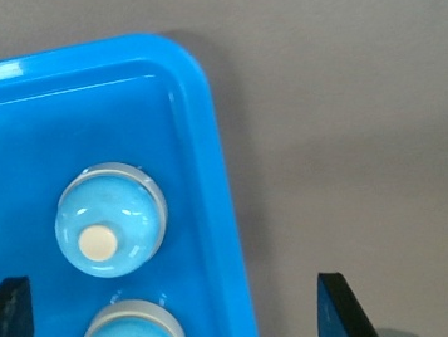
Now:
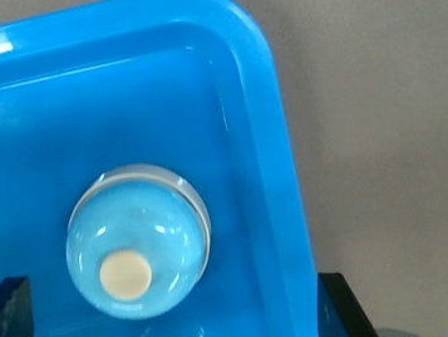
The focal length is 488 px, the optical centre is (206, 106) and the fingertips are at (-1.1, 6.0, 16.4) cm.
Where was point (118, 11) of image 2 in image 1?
[98, 52]
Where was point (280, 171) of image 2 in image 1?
[213, 170]
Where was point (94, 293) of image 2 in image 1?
[75, 257]
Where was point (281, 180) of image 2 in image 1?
[214, 177]
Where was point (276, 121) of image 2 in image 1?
[210, 134]
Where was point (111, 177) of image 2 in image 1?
[91, 171]
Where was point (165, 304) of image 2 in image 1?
[128, 267]
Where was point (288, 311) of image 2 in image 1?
[219, 273]
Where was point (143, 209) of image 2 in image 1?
[113, 196]
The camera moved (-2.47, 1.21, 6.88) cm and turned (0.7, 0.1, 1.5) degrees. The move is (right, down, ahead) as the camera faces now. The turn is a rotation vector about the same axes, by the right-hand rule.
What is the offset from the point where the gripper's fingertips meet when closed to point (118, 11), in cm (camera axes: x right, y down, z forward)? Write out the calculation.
Same point in image 1: (98, 52)
Lens distortion: small
Without the rotation = (98, 52) rotated by (-0.7, -0.1, -1.5) degrees = (96, 61)
Disparity in y = 61 - 11 = 50 px
Pixels from centre = 61 - 106 = -45 px
Depth = (focal length · move down - pixels from centre · move ahead) / disparity = (488 · 1.21 - (-45) · 6.88) / 50 = (590.48 - (-309.6)) / 50 = 900.08 / 50 = 18.0 cm
Right of the camera = (x - centre x) · depth / focal length = (118 - 206) · 18.0 / 488 = -3.2 cm
Down from the camera = (y - centre y) · depth / focal length = (11 - 106) · 18.0 / 488 = -3.5 cm
From the fingertips = (right, down, depth) - fingertips = (-3.2, -3.5, 18.0) - (-1.1, 6.0, 16.4) = (-2.1, -9.5, 1.6) cm
If I closed now, would that point be between the fingertips? no
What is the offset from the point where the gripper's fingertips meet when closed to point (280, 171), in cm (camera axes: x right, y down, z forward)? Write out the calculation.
Same point in image 1: (213, 170)
Lens distortion: small
Without the rotation = (213, 170) rotated by (-0.7, -0.1, -1.5) degrees = (214, 176)
Disparity in x = 214 - 280 = -66 px
Pixels from centre = 214 - 206 = 8 px
Depth = (focal length · move right - pixels from centre · move ahead) / disparity = (488 · (-2.47) - 8 · 6.88) / (-66) = (-1205.36 - 55.04) / (-66) = -1260.4 / (-66) = 19.1 cm
Right of the camera = (x - centre x) · depth / focal length = (280 - 206) · 19.1 / 488 = 2.9 cm
Down from the camera = (y - centre y) · depth / focal length = (171 - 106) · 19.1 / 488 = 2.5 cm
From the fingertips = (right, down, depth) - fingertips = (2.9, 2.5, 19.1) - (-1.1, 6.0, 16.4) = (4.0, -3.5, 2.7) cm
If I closed now, would that point be between the fingertips? no
